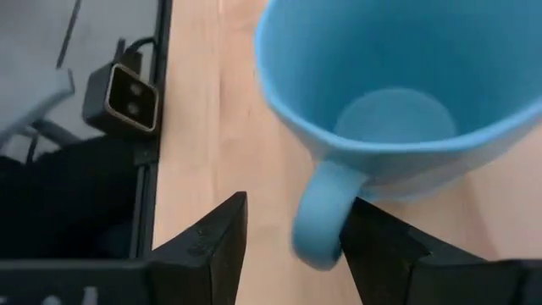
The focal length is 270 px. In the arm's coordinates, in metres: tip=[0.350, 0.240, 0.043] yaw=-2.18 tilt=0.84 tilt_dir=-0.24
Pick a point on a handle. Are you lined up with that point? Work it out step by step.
Handle: at (320, 218)
Going straight down, the gripper lands at: (323, 221)
Error right in the picture ≈ 0.016 m
Error up in the picture ≈ -0.014 m
Picture right, in the arm's axes = (cos(yaw), sin(yaw)) = (cos(-2.18), sin(-2.18)) = (-0.572, -0.820)
Picture up, in the arm's axes = (-sin(yaw), cos(yaw)) = (0.820, -0.572)
Move = error right × picture right + error up × picture up = 0.016 × (-0.572, -0.820) + (-0.014) × (0.820, -0.572) = (-0.021, -0.005) m
Goal = tip + move = (0.350, 0.240) + (-0.021, -0.005) = (0.329, 0.235) m
Length of the move = √((-0.021)² + (-0.005)²) = 0.022 m
Lined up (within 0.02 m)? 0.022 ≥ 0.02, so no
